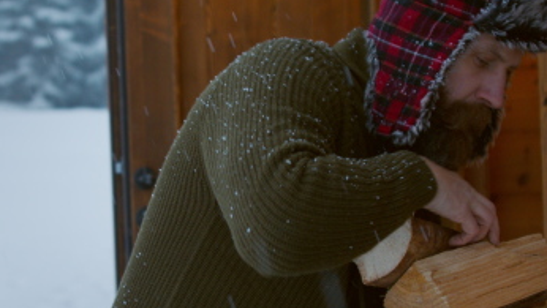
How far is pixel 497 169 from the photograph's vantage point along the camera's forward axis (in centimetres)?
344

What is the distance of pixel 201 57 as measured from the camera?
113 inches

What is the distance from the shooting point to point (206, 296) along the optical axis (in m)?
1.21

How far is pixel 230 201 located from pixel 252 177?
2.6 inches

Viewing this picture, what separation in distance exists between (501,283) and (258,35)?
192 centimetres

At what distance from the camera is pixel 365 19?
3.05 meters

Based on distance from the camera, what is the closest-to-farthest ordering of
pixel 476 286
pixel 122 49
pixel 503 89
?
pixel 476 286 < pixel 503 89 < pixel 122 49

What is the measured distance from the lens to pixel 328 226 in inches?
37.9

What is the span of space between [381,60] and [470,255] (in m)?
0.38

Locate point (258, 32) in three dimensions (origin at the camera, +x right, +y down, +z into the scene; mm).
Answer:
(-62, -489, 2923)

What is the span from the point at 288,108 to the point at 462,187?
299 millimetres

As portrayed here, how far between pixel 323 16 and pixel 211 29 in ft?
1.57

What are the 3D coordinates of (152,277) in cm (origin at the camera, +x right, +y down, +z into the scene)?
(-21, 22, 125)

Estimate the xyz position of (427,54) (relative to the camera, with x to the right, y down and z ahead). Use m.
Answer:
(0.27, -0.18, 1.30)

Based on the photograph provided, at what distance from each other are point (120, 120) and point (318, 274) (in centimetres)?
176

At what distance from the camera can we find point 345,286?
128cm

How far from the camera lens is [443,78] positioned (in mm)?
1320

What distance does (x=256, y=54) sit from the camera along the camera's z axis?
1146 mm

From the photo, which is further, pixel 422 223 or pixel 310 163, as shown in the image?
pixel 422 223

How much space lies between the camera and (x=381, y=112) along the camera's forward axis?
1.30 meters

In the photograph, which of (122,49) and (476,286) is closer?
(476,286)

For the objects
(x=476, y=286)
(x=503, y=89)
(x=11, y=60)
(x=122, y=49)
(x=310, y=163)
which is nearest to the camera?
(x=310, y=163)
